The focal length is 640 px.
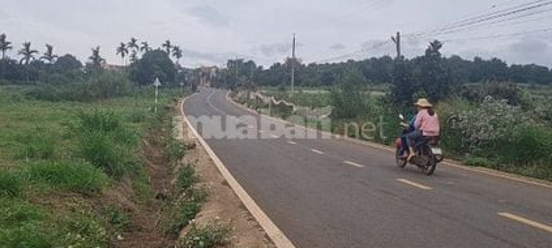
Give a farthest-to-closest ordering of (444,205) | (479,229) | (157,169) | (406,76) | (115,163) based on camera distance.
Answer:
1. (406,76)
2. (157,169)
3. (115,163)
4. (444,205)
5. (479,229)

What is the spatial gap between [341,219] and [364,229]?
640mm

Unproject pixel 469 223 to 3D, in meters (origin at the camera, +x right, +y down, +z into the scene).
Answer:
(2.46, 1.27, 8.14)

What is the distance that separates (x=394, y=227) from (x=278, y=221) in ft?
4.88

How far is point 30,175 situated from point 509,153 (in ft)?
40.7

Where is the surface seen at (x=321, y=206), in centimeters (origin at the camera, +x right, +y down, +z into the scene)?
(67, 122, 938)

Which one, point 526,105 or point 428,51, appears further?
point 428,51

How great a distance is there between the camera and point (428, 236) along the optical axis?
7.32 metres

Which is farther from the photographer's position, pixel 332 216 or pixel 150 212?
pixel 150 212

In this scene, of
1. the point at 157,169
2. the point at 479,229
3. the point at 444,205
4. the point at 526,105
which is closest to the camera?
the point at 479,229

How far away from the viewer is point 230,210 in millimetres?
8980

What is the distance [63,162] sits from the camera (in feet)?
34.8

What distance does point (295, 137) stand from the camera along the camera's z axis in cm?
2534

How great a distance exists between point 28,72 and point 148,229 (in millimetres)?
76937

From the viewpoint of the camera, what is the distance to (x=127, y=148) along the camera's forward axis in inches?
610

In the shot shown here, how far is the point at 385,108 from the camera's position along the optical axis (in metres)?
28.8

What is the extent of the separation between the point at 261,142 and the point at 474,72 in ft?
90.4

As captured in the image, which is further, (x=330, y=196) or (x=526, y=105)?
(x=526, y=105)

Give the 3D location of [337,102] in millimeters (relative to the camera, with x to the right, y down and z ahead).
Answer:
(3307, -1161, 34452)

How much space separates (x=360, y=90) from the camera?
34009mm

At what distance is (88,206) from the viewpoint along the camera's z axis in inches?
348

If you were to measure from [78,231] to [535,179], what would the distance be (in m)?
10.5

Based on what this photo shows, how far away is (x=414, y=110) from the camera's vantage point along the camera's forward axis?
88.0 feet
